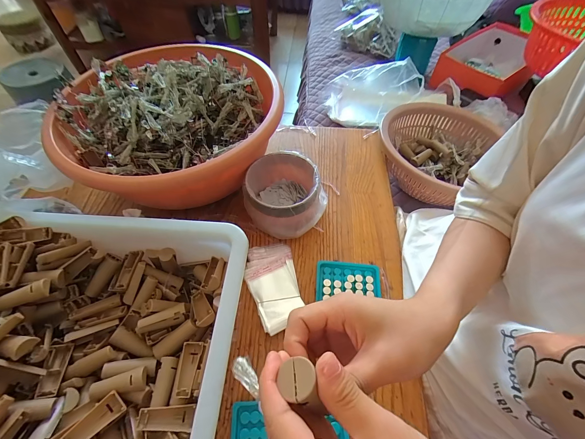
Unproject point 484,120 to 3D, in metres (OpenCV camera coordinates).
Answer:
(0.441, -0.228, 0.602)

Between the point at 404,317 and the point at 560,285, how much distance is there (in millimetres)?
129

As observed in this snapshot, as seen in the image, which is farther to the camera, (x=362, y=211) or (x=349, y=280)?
(x=362, y=211)

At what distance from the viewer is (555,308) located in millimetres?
204

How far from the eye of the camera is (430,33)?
69.1 cm

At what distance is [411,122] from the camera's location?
627 millimetres

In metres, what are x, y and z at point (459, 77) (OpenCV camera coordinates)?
(0.465, -0.395, 0.731)

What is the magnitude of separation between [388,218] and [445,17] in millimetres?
553

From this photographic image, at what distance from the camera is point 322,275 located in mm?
403

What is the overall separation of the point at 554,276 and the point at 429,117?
0.525 m

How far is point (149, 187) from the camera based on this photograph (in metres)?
0.340

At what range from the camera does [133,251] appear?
338 millimetres

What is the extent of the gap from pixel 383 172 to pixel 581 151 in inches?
13.03

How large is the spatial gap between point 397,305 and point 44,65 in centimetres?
167.7

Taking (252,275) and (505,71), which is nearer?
(252,275)

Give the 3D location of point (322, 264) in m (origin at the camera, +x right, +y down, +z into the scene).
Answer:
(0.047, 0.071, 0.410)

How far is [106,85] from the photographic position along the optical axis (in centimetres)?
43.1

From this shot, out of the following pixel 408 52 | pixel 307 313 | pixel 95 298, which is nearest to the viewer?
pixel 307 313

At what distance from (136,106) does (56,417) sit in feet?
1.213

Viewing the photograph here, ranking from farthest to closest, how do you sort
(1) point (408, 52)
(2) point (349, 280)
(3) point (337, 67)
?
(3) point (337, 67), (1) point (408, 52), (2) point (349, 280)

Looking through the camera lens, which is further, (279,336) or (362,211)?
(362,211)

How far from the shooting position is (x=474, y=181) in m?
0.298

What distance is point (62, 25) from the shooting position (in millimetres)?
1509
